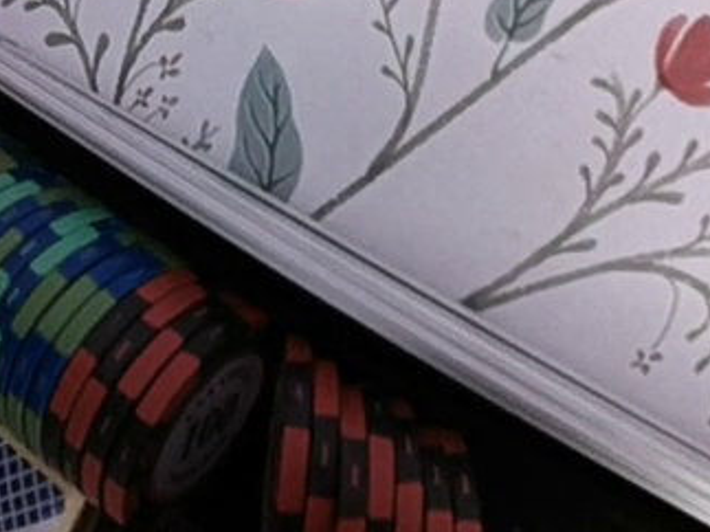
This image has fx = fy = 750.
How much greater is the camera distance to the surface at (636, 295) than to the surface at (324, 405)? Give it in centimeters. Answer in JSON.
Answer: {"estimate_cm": 2.1}
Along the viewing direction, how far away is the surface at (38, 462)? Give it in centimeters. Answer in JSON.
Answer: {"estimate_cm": 11.9}
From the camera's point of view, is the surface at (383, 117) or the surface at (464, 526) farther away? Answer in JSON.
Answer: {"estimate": "surface at (383, 117)"}
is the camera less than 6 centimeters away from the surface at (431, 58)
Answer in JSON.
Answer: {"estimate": false}
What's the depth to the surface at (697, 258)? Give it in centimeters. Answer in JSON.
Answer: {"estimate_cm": 11.2}
